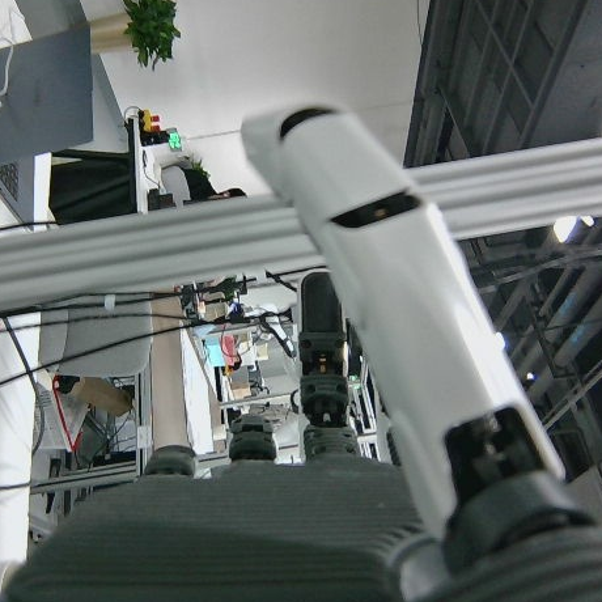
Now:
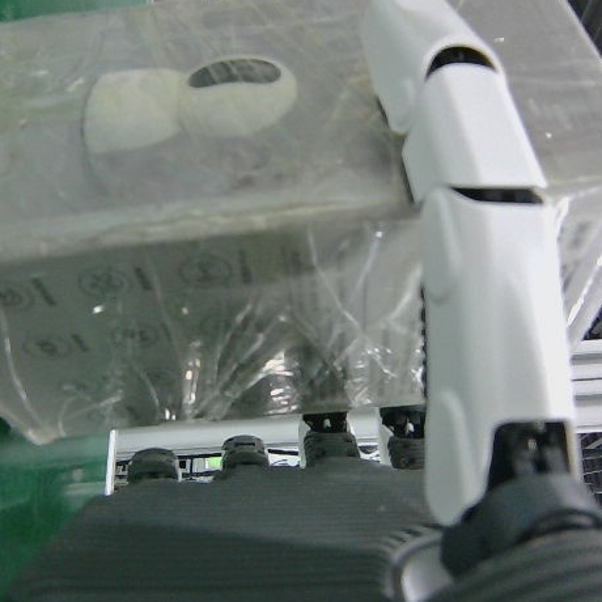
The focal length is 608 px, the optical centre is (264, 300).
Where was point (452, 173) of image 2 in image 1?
moved
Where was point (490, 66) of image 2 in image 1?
moved
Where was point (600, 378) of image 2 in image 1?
hidden
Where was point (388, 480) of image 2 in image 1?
on the gripper
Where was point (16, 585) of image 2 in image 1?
on the gripper
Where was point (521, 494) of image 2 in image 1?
on the gripper
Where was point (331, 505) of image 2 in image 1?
on the gripper
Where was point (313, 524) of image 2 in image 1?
on the gripper
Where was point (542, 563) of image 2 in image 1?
on the gripper
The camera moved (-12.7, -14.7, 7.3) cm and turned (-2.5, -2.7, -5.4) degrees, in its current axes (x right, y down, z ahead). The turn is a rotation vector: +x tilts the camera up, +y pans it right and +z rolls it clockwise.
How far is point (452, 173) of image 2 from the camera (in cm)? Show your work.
Match in image 1: it moved, so can't triangulate
Depth by eye ≈ 8.7 cm
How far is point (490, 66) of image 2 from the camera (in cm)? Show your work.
Match in image 1: it moved, so can't triangulate
Depth by eye ≈ 9.5 cm
